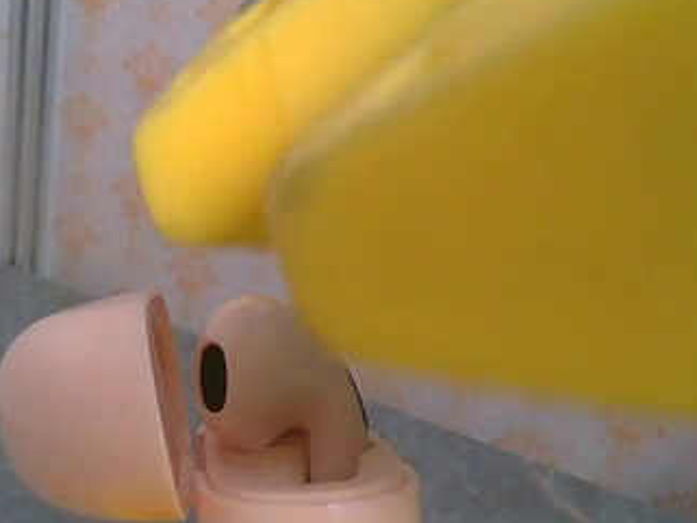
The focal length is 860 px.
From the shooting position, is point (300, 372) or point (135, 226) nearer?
point (300, 372)

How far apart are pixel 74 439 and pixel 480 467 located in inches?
24.26

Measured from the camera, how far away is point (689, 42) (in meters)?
0.04

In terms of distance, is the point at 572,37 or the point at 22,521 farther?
the point at 22,521

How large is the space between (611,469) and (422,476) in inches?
7.53

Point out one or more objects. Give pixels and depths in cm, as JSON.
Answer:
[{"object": "pink earbud", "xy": [263, 380], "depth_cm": 8.5}]

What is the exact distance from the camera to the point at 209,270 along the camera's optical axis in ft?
2.72

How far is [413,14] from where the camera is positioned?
0.366 ft

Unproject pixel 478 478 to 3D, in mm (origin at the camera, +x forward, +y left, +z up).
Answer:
(659, -100, -167)

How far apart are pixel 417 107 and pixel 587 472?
746 millimetres

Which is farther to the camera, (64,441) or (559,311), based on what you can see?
(64,441)

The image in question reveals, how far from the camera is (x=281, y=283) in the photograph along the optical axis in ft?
2.64

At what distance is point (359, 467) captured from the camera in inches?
3.27

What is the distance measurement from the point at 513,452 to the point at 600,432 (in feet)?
0.26

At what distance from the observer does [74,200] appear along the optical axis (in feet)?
2.84

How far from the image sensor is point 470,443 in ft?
2.31

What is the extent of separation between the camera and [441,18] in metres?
0.11

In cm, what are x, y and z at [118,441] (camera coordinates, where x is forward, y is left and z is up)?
(8.8, 2.4, -1.9)
